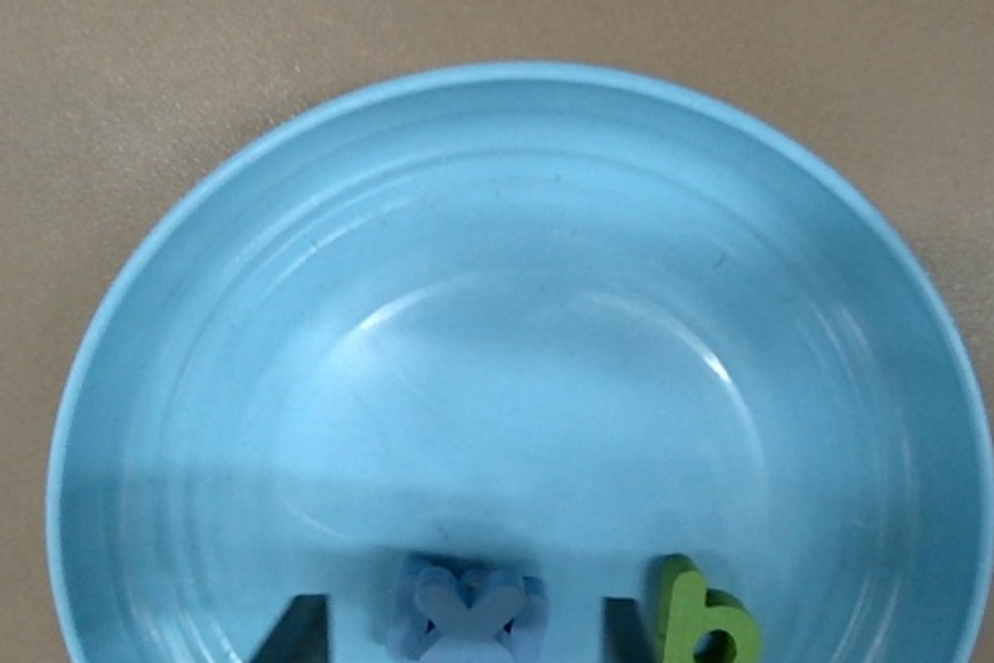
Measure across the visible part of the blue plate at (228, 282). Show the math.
Real size ≈ 19.1 cm
Edge pixels: (52, 452), (993, 452)
Size in the image = 993 - 52 = 941 px
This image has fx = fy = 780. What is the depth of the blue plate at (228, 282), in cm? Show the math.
Distance from the camera = focal length * real size / size in the image = 780 * 19.1 / 941 = 15.8 cm
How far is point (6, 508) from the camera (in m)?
0.185
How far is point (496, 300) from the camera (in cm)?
17.3
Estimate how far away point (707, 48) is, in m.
0.168
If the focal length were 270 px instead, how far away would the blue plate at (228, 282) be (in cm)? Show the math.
Distance from the camera = focal length * real size / size in the image = 270 * 19.1 / 941 = 5.5 cm
